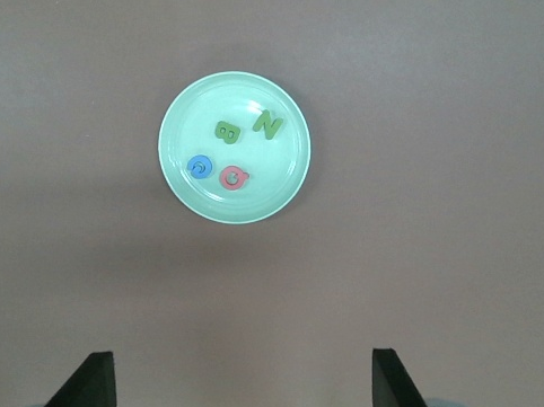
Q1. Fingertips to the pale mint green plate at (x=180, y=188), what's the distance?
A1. about 44.3 cm

